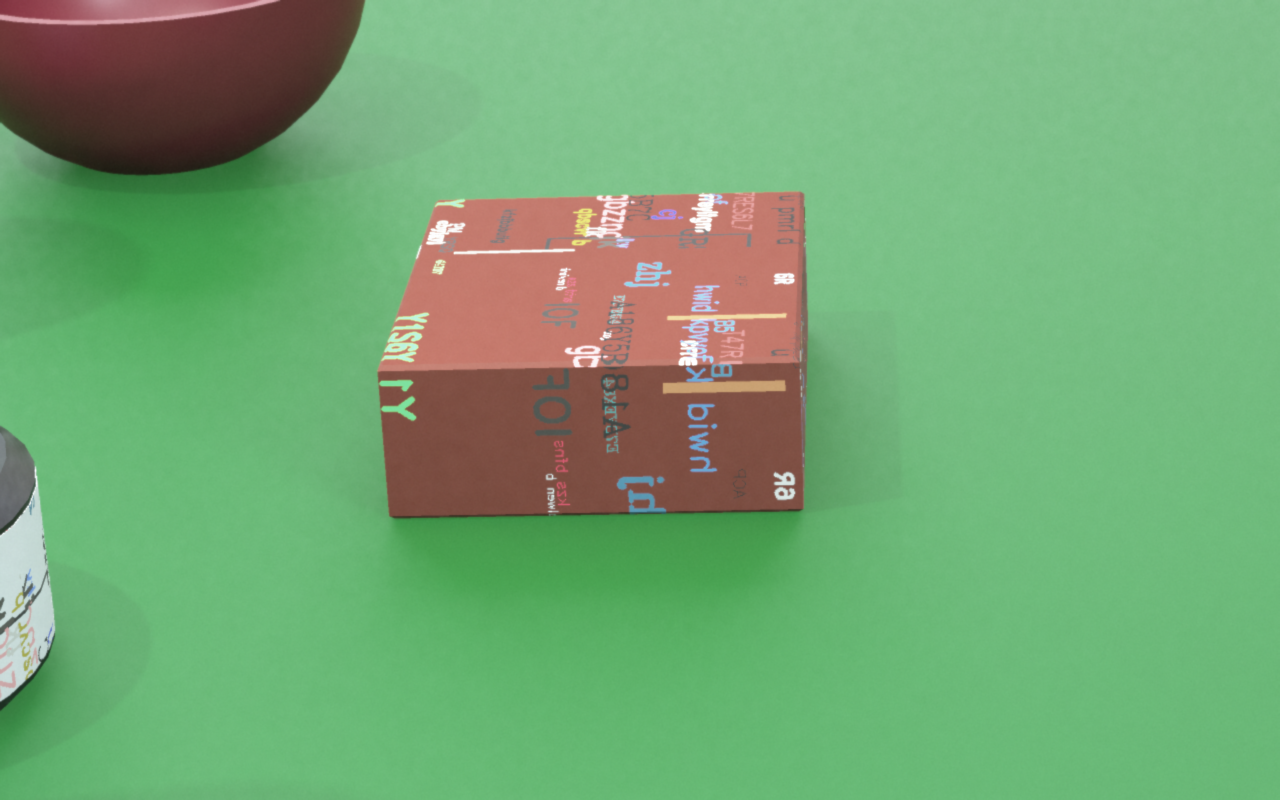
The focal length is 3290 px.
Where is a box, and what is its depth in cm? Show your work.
Position in the image: (600, 358)
Endpoints: (382, 358), (806, 351)
Apparent span = √((806 − 382)² + (358 − 351)²) = 424 px
True span ≈ 7.2 cm
Depth = focal length × true span / apparent span = 3290 × 7.2 / 424 = 55.9 cm
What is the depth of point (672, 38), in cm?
83.0
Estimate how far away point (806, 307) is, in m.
0.625
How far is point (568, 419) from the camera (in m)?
0.555
